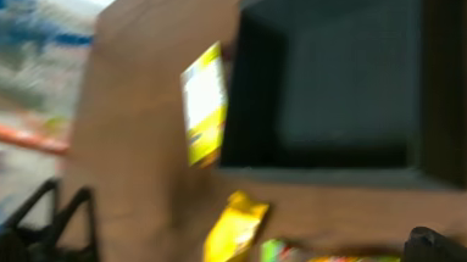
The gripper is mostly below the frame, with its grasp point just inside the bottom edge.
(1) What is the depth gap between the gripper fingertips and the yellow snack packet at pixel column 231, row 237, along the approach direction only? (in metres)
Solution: 0.262 m.
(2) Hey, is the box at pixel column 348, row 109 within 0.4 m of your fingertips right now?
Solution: Yes.
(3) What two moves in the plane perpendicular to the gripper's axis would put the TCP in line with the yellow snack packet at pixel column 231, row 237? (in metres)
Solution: Right by 0.024 m; down by 0.227 m.
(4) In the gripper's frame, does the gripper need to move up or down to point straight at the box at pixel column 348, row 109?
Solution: Down.
